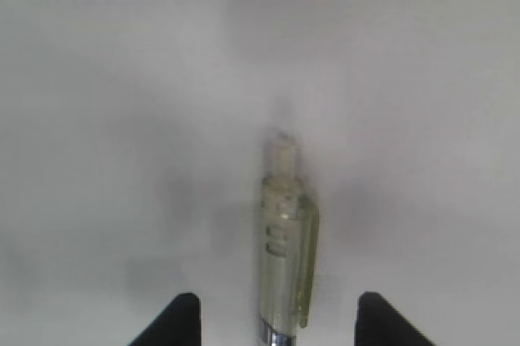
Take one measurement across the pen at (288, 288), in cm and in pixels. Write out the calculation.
Actual size ~ 1.6 cm
Edges: (258, 288), (312, 288)
Apparent size = 312 - 258 = 54 px
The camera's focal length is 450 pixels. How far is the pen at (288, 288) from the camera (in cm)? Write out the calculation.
Distance = focal length * actual size / apparent size = 450 * 1.6 / 54 = 13.3 cm
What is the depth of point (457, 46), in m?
0.104
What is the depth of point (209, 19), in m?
0.102
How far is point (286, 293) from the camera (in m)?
0.126
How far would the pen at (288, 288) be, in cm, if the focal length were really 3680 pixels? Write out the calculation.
Distance = focal length * actual size / apparent size = 3680 * 1.6 / 54 = 109.0 cm
